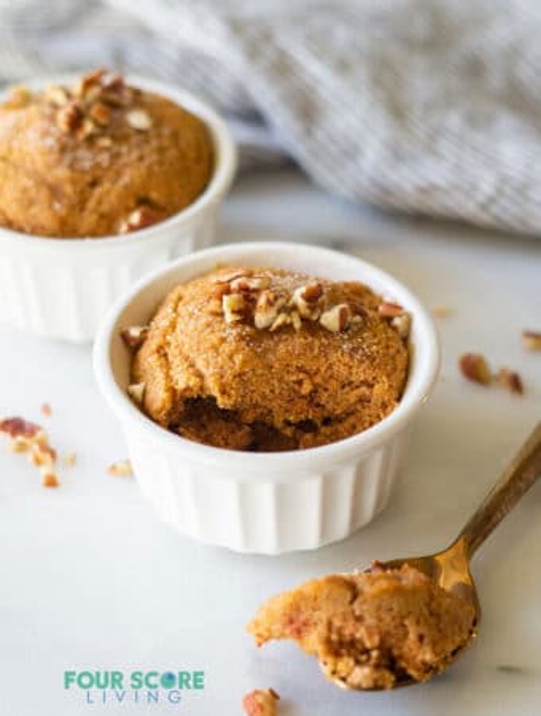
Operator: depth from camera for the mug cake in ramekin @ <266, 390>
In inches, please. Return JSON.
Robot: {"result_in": 16.3}
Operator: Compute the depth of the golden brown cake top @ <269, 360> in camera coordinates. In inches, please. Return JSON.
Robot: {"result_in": 16.4}
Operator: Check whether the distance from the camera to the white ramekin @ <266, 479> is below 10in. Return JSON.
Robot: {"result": false}
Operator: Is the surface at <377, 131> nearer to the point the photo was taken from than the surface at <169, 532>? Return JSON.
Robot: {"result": false}
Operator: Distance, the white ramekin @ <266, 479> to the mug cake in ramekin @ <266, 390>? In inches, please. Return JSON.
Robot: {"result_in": 1.0}
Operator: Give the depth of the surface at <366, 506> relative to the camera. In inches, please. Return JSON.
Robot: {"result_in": 16.8}
